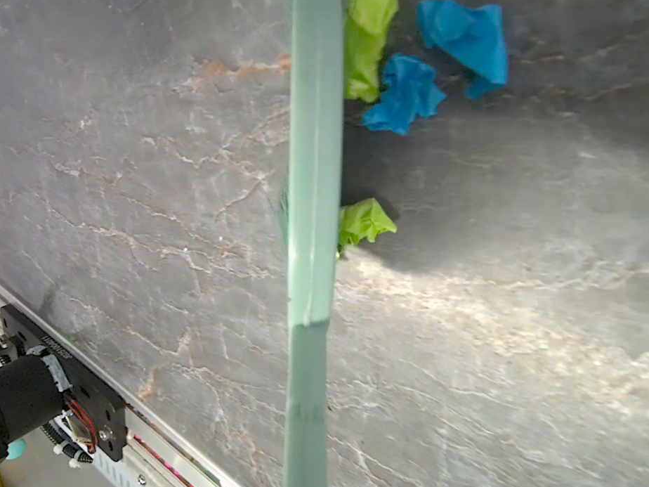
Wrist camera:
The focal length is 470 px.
depth at the spot at (11, 212): 0.416 m
the spot at (184, 135) depth (from camera): 0.258 m
the spot at (454, 402) vs the spot at (170, 18) nearer camera: the spot at (454, 402)
camera-to-spot at (530, 92) distance: 0.159 m
the spot at (413, 186) depth estimate: 0.190 m
the spot at (492, 241) distance from viewpoint: 0.178 m
